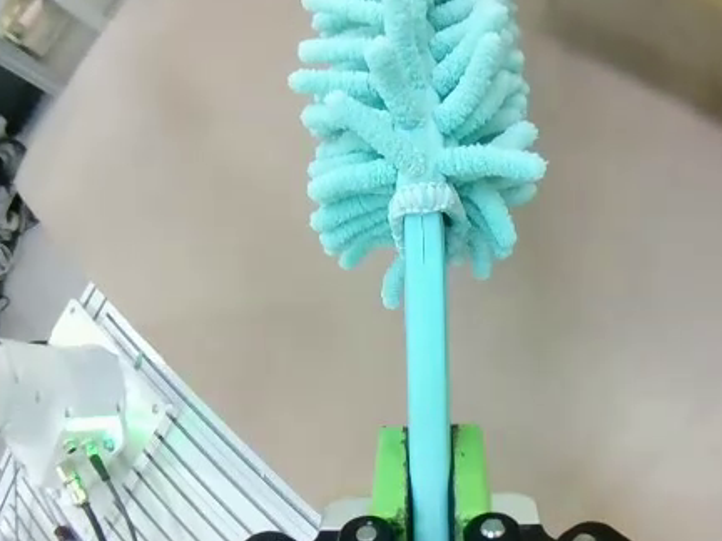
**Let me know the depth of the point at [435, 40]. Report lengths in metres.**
Somewhere near 0.137 metres.

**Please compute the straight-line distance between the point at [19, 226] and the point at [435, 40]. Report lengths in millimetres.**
Best guess: 2235 millimetres.

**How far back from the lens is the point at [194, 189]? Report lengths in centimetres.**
The point at [194, 189] sits about 55.5 centimetres away.

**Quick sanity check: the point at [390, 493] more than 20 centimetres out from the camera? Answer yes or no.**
No

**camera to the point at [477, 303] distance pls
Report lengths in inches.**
The depth is 16.8 inches.

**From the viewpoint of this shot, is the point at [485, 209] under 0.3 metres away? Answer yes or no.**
Yes

